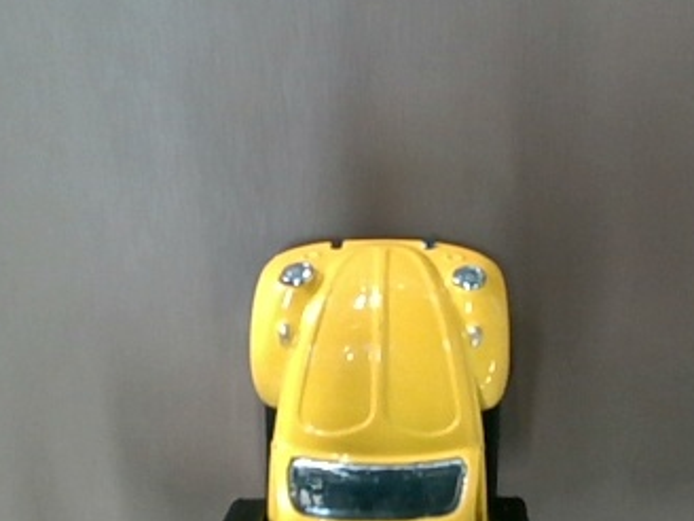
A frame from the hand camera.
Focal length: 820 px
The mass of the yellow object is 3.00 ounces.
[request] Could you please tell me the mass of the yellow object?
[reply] The mass of the yellow object is 3.00 ounces.
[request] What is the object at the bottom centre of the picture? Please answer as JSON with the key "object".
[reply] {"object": "toy car"}
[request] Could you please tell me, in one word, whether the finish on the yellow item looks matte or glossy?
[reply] Glossy
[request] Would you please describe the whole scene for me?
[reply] A yellow toy car, shaped like a beetle, is seen from above on a plain grey surface. Its silver headlights, rounded hood and dark windshield are visible, while the rear of the car is cut off by the bottom of the picture. The rest of the surface looks empty.
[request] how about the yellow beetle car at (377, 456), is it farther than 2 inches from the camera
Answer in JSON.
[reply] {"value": true}
